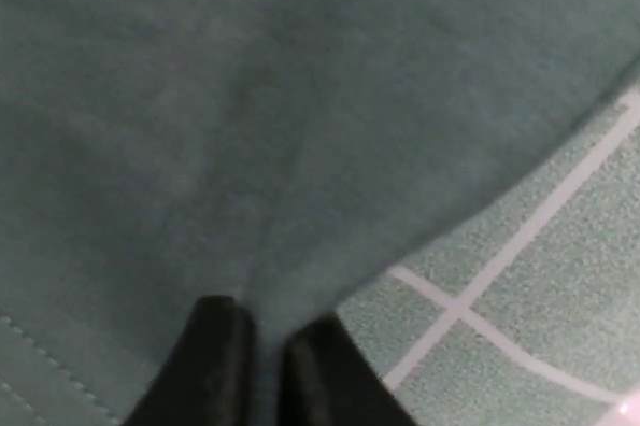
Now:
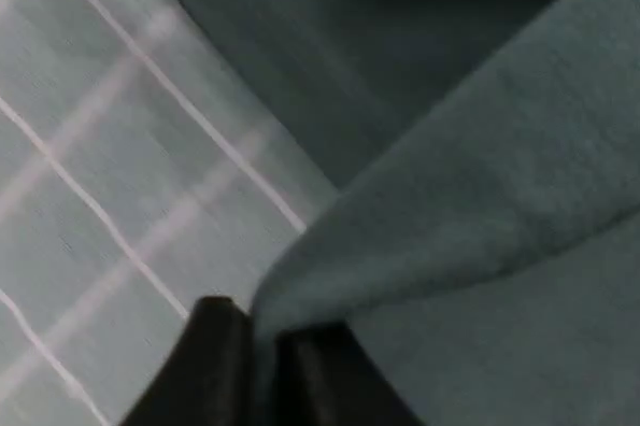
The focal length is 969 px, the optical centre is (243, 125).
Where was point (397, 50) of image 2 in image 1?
out of view
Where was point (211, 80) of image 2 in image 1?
out of view
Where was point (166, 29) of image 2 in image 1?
out of view
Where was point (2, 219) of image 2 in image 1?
out of view
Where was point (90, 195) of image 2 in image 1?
out of view
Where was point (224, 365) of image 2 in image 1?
on the gripper
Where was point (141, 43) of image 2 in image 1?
out of view
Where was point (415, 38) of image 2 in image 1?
out of view
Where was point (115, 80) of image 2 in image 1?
out of view
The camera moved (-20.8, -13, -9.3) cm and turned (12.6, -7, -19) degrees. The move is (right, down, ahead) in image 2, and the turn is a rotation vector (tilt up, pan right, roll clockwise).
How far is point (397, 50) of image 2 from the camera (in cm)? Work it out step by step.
Same point in image 1: out of view, so can't triangulate
Depth ≈ 26.6 cm
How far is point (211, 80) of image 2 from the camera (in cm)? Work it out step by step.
Same point in image 1: out of view, so can't triangulate
Depth ≈ 28.6 cm
